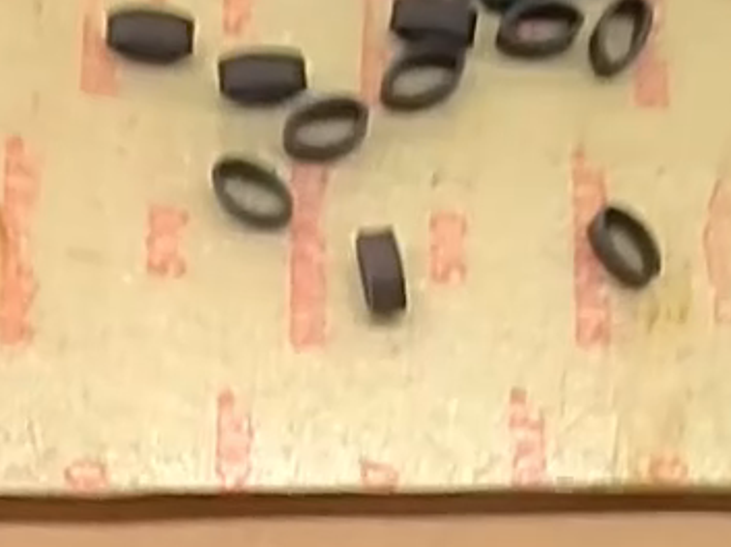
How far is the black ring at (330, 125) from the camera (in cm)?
33.4
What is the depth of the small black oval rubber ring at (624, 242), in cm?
34.0
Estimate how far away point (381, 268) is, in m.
0.324
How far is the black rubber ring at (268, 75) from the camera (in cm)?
33.4
